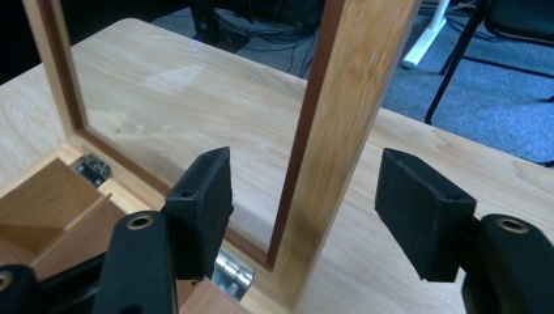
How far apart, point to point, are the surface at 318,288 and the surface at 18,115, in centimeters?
43.0 cm.
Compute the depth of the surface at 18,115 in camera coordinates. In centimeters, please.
37.1 cm.
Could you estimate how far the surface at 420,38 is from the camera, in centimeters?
141.5 cm.
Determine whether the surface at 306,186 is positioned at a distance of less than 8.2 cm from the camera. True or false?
False.
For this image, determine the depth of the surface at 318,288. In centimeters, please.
22.7 cm.
